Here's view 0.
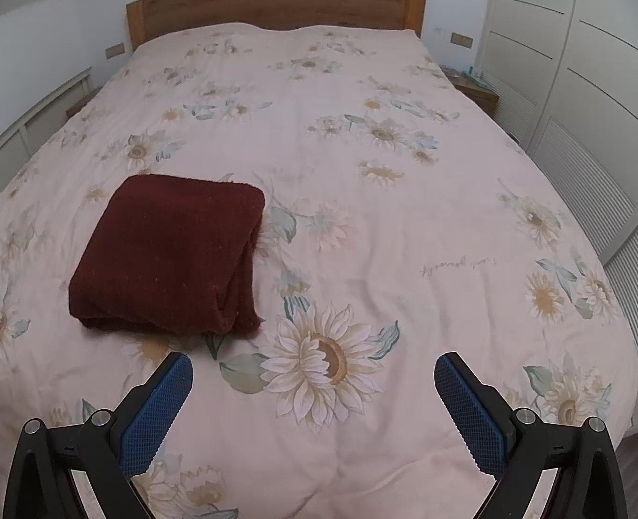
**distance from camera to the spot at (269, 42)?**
Around 106.1 cm.

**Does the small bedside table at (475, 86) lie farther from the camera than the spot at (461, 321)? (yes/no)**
Yes

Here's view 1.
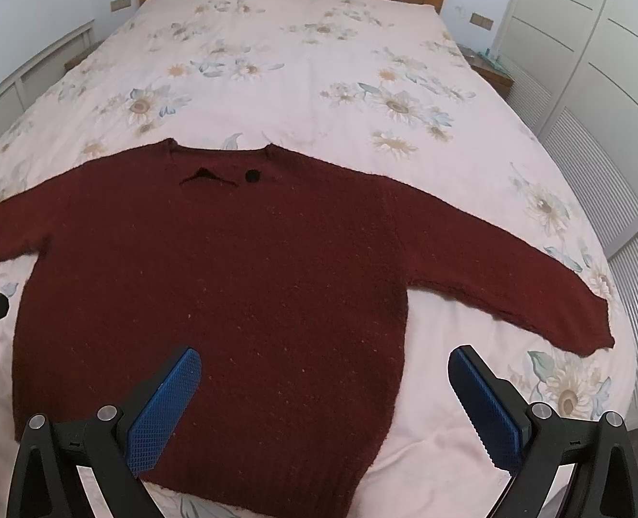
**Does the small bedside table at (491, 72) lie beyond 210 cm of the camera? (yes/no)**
No

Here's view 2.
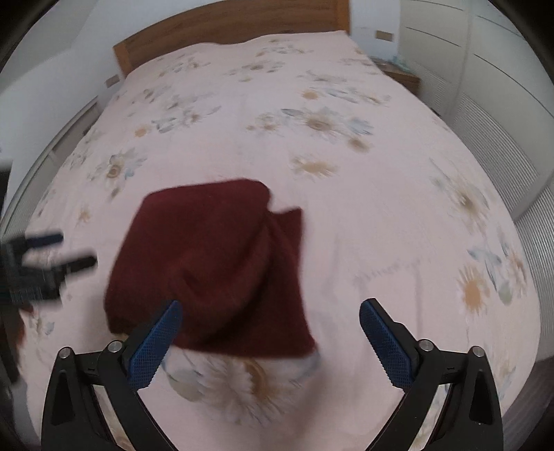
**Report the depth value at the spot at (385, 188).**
32.4 cm.

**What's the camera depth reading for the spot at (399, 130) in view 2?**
Somewhere near 41.5 cm.

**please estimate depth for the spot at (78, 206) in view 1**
33.4 cm from the camera.

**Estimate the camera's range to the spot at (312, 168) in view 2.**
About 36.1 cm from the camera.

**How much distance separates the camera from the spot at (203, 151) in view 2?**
I'd estimate 42.8 cm.

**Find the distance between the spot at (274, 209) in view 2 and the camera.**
The spot at (274, 209) in view 2 sits about 32.5 cm away.

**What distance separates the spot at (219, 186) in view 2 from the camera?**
I'd say 27.2 cm.

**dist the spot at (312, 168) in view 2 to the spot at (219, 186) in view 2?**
It comes to 17.5 cm.

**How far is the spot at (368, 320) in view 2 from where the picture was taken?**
10.4 cm from the camera.

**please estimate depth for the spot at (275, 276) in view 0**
The spot at (275, 276) in view 0 sits about 36.2 cm away.

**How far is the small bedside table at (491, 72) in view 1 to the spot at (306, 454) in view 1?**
That's roughly 191.6 cm.

